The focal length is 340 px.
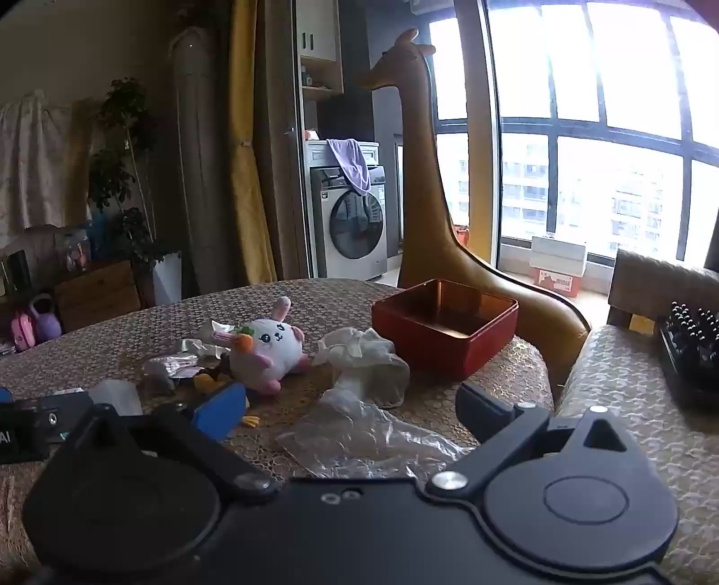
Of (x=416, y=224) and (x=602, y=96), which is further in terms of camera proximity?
(x=602, y=96)

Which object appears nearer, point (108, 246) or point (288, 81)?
point (288, 81)

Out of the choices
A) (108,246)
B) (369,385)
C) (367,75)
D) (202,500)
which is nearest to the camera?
(202,500)

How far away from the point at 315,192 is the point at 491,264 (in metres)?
1.146

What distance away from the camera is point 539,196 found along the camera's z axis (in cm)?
209.7

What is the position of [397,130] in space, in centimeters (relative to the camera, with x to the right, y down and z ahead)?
(34.0, -135.1, 229.4)

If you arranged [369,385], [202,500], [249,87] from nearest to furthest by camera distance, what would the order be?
[202,500] → [369,385] → [249,87]

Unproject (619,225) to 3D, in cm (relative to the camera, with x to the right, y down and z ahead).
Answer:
(183.1, -56.4, 171.2)

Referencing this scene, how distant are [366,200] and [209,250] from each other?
3.438 ft

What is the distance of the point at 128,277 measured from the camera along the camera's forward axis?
4.955ft

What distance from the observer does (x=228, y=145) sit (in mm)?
1546

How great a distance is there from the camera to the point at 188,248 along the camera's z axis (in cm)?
182.9

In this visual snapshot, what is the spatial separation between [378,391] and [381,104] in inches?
91.87

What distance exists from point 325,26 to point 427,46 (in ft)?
5.797

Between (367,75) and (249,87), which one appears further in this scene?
(249,87)

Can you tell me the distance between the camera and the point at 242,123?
1.511 m

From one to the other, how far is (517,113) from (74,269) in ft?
9.986

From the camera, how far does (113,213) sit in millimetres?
1534

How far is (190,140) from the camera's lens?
1524 mm

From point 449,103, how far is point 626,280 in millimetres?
2475

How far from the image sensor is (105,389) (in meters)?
0.367

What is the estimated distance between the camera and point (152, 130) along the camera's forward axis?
4.713 feet

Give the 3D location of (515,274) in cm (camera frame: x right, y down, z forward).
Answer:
(123.4, -25.0, 232.4)
